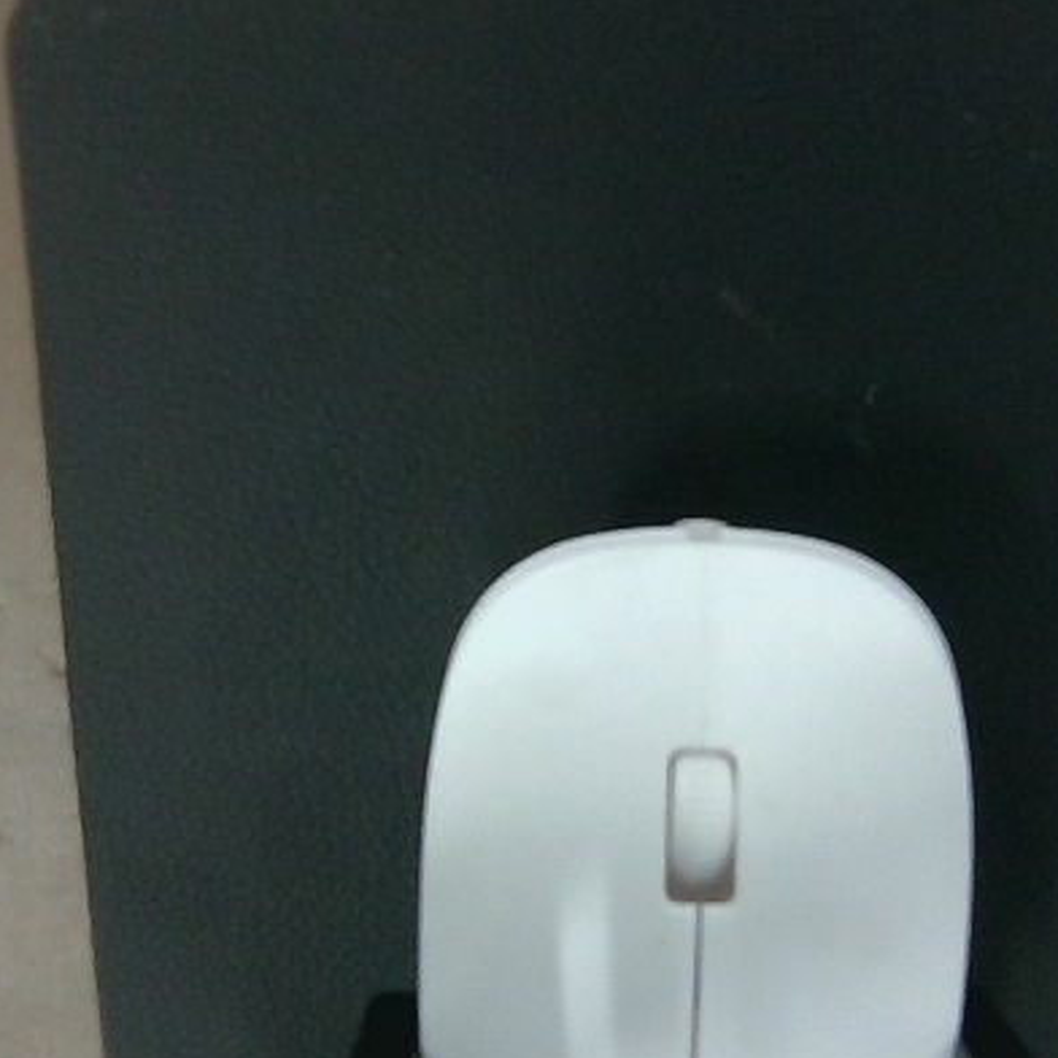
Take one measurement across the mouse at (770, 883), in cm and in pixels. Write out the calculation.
Actual span ≈ 6.0 cm
Opposite edges: (422, 883), (970, 883)
Apparent span = 970 - 422 = 548 px
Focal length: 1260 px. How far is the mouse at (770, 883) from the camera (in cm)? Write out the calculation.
Depth = focal length × actual span / apparent span = 1260 × 6.0 / 548 = 13.8 cm
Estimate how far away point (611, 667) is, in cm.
13.5
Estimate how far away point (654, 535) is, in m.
0.136
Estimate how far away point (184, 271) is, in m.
0.152
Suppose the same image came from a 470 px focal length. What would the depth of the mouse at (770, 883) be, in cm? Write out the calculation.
Depth = focal length × actual span / apparent span = 470 × 6.0 / 548 = 5.1 cm
